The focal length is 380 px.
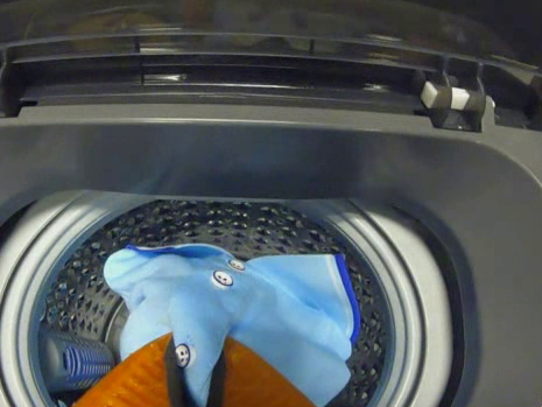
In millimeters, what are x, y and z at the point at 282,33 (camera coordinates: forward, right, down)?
(145, 7, -81)

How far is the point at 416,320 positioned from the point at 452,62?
0.525ft

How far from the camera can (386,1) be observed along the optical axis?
13.1cm

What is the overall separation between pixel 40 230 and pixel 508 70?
27.1cm

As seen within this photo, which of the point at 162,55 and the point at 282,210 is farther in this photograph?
the point at 282,210

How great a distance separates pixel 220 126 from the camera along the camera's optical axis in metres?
0.15

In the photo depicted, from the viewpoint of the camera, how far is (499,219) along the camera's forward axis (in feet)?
0.58

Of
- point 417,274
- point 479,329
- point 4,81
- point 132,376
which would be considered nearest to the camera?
point 132,376

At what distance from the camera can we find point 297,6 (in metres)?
0.13

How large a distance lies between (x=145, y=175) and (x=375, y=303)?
0.15 meters

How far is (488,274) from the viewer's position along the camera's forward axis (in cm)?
18.6

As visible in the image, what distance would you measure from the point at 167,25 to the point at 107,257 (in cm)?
13.9

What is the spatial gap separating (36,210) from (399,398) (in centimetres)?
24.4

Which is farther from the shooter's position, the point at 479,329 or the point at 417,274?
the point at 417,274

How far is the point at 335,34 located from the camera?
0.15 metres

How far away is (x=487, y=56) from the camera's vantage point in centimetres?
15.2

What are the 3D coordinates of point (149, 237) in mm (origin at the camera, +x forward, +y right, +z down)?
(201, -66, 22)

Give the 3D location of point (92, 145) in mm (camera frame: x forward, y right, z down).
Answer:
(151, -77, -29)

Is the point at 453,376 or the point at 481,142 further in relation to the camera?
the point at 453,376

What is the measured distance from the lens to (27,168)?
160 mm

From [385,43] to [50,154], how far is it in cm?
16.2

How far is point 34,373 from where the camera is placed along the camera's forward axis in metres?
0.16

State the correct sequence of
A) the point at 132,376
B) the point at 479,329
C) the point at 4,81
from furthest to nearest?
the point at 479,329 > the point at 4,81 > the point at 132,376
